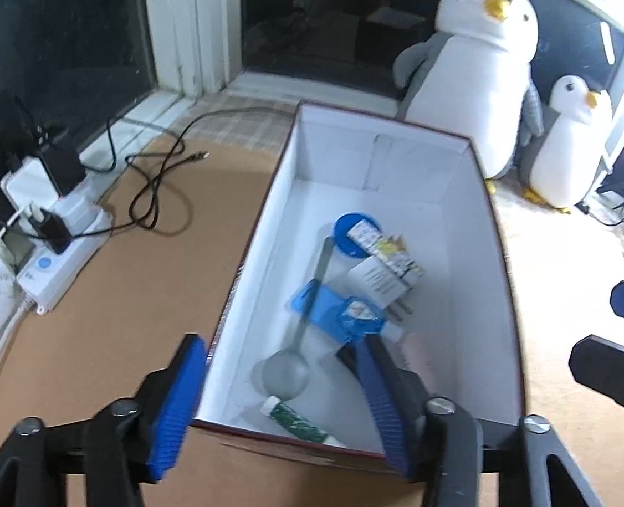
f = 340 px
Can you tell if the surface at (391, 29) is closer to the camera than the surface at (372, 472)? no
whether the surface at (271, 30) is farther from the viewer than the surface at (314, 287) yes
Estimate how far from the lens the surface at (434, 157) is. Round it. 35 centimetres
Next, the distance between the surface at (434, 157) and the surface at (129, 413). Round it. 37 centimetres
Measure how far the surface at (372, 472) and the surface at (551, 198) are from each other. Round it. 45 centimetres
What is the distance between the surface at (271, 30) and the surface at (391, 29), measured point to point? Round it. 20 centimetres
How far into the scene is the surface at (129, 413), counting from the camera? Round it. 7 centimetres
